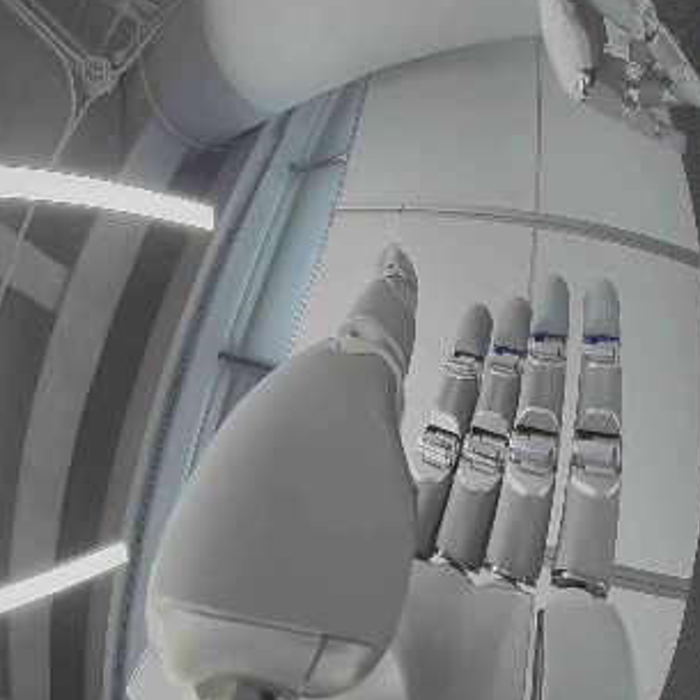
How far does the spot at (563,196) sit from the spot at (230,81)? Round it. Answer in a sentence. Answer: Taking depth into account, the spot at (230,81) and the spot at (563,196) are 144 centimetres apart.
Estimate the distance that separates the spot at (389,228) and the spot at (122,398). Round it. Answer in a sentence. Answer: The actual distance between the spot at (389,228) and the spot at (122,398) is close to 148 centimetres.
does the spot at (563,196) exceed 50 centimetres in distance from the camera Answer: Yes
closer one? the spot at (122,398) / the spot at (389,228)
Answer in a sentence. Answer: Between the spot at (389,228) and the spot at (122,398), the nearer to the camera turns out to be the spot at (389,228).
what is distance of the spot at (421,141) to the camera
Round it. Answer in a sentence. Answer: The depth at the spot at (421,141) is 119 centimetres.
Is the spot at (111,554) nearer the camera than the spot at (230,81), or is it the reverse? Answer in a sentence. Answer: From the camera's viewpoint, the closer of the spot at (111,554) and the spot at (230,81) is the spot at (111,554).
camera to the spot at (377,205) distance pls
Round it. Answer in a sentence. Answer: The spot at (377,205) appears at a camera distance of 120 centimetres.
